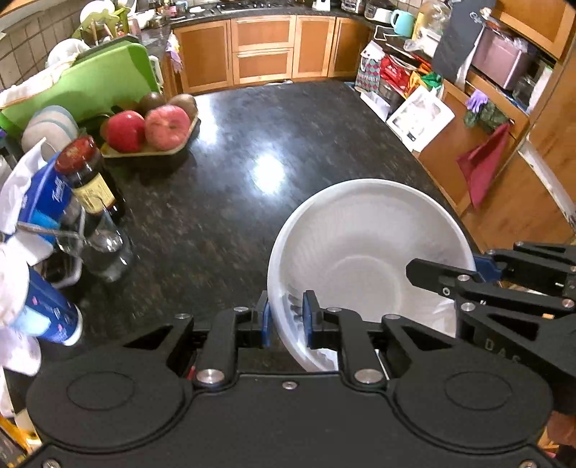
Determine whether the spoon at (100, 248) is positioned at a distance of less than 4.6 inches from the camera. nope
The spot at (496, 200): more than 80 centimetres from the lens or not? yep
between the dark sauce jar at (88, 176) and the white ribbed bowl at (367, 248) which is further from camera the dark sauce jar
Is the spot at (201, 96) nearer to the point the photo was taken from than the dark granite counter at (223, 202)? nope
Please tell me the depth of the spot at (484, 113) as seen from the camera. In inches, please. ~38.4 inches
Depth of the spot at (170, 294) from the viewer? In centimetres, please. ~27.6 centimetres
